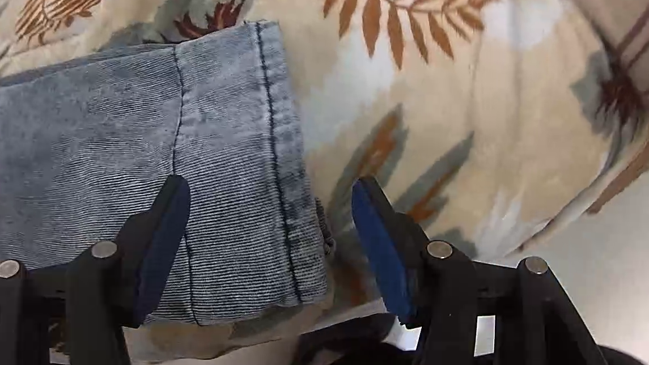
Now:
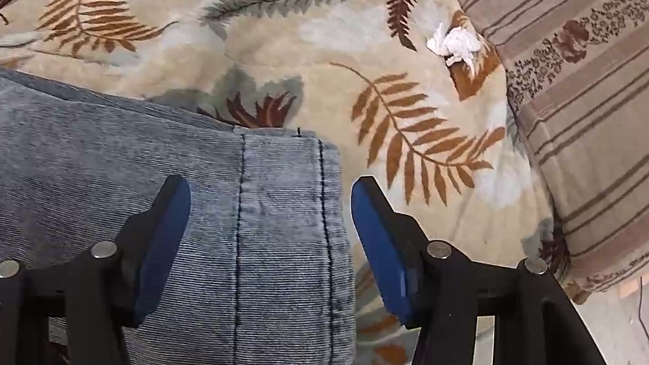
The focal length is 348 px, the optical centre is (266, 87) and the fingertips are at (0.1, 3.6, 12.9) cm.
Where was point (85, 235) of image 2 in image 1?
[54, 195]
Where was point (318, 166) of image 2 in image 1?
[257, 50]
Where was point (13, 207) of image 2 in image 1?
[0, 192]
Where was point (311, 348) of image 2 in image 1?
[268, 275]
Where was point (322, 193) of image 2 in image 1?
[265, 78]
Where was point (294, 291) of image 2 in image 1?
[240, 203]
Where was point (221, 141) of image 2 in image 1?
[153, 60]
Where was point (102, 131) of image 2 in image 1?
[60, 95]
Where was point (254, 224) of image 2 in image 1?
[191, 135]
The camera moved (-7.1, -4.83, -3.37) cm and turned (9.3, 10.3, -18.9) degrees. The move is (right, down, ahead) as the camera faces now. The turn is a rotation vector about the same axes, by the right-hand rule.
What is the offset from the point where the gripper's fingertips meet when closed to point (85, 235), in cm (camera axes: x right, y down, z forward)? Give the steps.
Match in image 1: (54, 195)
Lens distortion: too large to triangulate
Estimated depth ≈ 17.4 cm
Right of the camera ≈ -10.8 cm
Down from the camera ≈ 8.9 cm
From the fingertips = (right, down, depth) - fingertips = (-10.8, 8.9, 17.4) - (0.1, 3.6, 12.9) = (-10.9, 5.3, 4.5) cm
Between the fingers? no
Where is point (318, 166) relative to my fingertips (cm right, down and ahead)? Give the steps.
Match in image 1: (257, 50)
Lens distortion: small
With the camera's turn undone = (257, 50) rotated by (-9.3, -10.3, 18.9) degrees = (198, 94)
Parallax in x = 198 - 318 = -120 px
Pixels from centre = 198 - 266 = -68 px
Depth = (focal length * move right - pixels from centre * move ahead) / parallax = (348 * (-7.1) - (-68) * (-3.37)) / (-120) = (-2470.8 - 229.16) / (-120) = -2699.96 / (-120) = 22.5 cm
Right of the camera = (x - centre x) * depth / focal length = (318 - 266) * 22.5 / 348 = 3.4 cm
Down from the camera = (y - centre y) * depth / focal length = (166 - 87) * 22.5 / 348 = 5.1 cm
From the fingertips = (right, down, depth) - fingertips = (3.4, 5.1, 22.5) - (0.1, 3.6, 12.9) = (3.3, 1.5, 9.6) cm
Between the fingers? no
